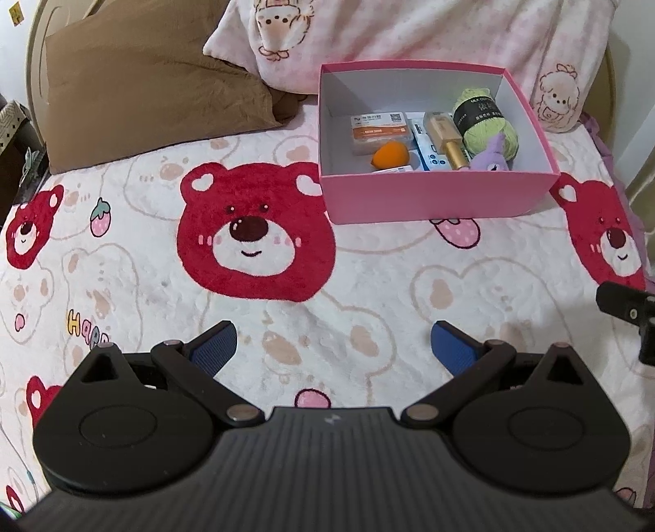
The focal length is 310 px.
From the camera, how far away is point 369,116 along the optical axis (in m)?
0.415

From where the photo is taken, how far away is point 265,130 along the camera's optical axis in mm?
460

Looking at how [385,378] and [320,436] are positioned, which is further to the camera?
[385,378]

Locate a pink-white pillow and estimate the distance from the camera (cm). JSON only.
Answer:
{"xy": [409, 32], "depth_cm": 34.9}

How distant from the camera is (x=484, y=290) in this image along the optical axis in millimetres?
340

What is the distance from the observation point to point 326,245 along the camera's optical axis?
38.4cm

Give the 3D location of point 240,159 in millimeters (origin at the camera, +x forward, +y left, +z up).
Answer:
(441, 140, 147)

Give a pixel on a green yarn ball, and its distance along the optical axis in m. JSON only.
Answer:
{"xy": [486, 122], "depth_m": 0.355}

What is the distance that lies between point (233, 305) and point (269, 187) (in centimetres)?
17.1

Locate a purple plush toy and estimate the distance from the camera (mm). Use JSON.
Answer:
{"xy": [493, 157], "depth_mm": 343}

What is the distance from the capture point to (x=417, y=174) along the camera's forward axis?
292 millimetres

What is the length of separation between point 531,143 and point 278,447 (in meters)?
0.437

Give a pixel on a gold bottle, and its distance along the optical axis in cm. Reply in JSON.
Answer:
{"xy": [446, 138], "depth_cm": 37.1}

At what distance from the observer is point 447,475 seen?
42mm

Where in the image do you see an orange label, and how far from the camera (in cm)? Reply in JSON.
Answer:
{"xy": [378, 129], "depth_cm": 40.5}

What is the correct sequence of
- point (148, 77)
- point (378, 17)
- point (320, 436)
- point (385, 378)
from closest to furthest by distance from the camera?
point (320, 436), point (385, 378), point (378, 17), point (148, 77)

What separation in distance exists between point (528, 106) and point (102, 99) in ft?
2.320

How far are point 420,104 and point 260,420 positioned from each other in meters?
0.491

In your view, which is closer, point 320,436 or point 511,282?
point 320,436

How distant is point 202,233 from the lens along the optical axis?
0.400 meters

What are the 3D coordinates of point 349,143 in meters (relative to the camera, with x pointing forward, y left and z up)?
(0.439, -0.028, 0.168)

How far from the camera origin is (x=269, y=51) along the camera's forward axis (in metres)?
0.364

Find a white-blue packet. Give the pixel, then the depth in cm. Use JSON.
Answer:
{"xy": [428, 147], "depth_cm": 40.2}
